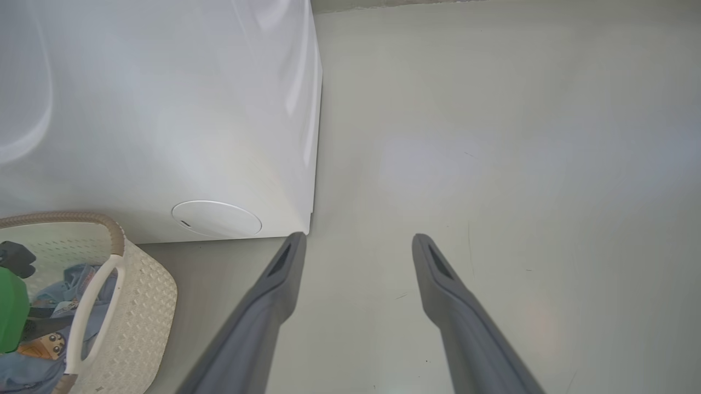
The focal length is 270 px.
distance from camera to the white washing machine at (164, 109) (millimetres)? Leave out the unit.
189
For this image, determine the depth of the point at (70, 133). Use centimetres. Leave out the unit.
20.4
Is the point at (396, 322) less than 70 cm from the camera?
Yes
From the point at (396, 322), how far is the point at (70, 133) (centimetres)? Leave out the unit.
36.0
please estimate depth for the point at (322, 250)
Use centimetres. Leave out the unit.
37.0
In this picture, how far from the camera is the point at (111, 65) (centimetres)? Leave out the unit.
16.1
